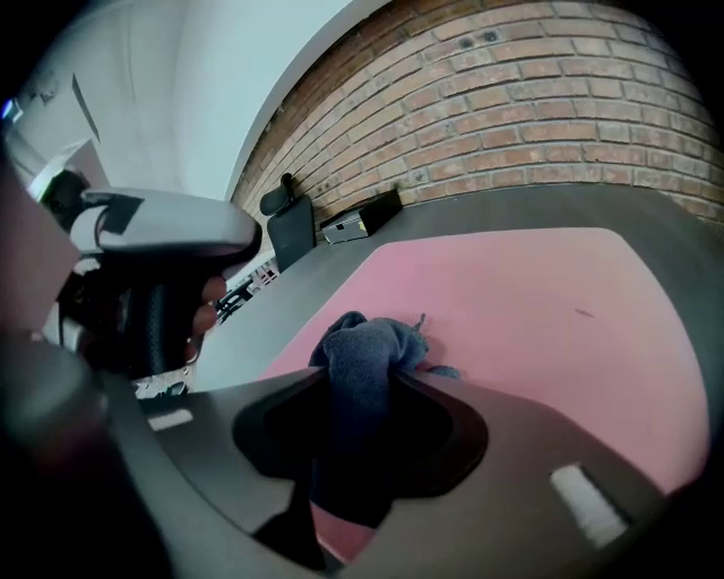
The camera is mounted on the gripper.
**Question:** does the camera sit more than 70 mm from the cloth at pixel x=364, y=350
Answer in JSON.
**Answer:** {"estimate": true}

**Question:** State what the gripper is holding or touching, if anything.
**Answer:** The gripper appears to be holding a bunched-up, dark blue-grey cloth.

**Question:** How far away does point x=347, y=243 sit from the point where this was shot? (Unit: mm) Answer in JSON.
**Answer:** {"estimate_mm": 519}

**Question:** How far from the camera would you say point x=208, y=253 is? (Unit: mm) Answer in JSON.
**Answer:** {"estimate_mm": 65}

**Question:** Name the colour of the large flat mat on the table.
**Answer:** Pink

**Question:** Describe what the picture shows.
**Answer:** A wide-angle wrist view shows a gripper at a dark blue-grey cloth over a pink mat on a grey table, with a brick wall, a black box and a chair behind and a hand gripping a handheld device at the left.

